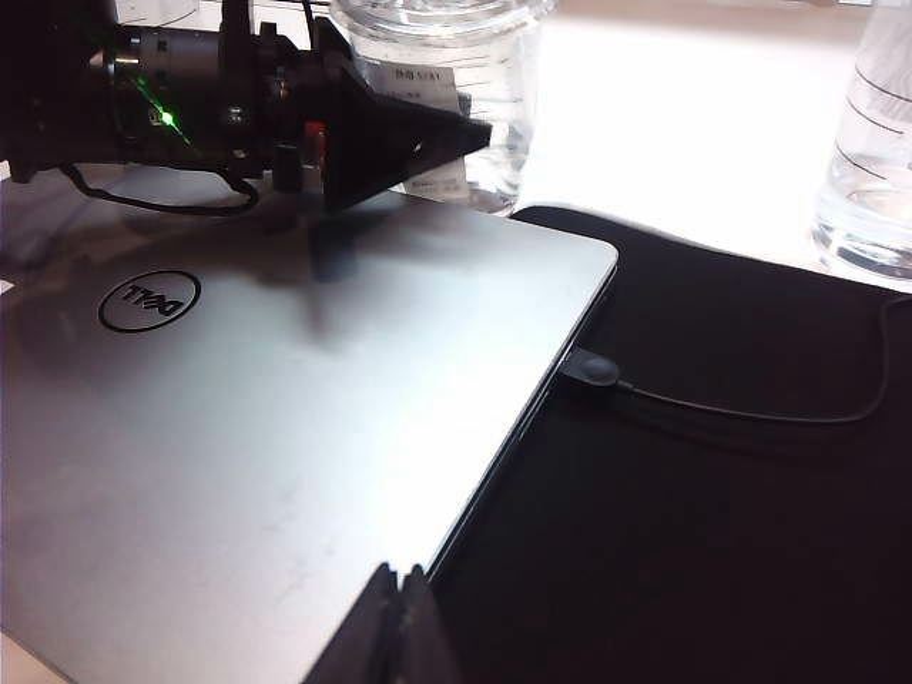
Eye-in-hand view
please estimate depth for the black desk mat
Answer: 7.6 in.
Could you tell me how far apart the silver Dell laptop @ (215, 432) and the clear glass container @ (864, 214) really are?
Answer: 10.5 in.
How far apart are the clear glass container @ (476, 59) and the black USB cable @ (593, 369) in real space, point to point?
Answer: 5.4 in.
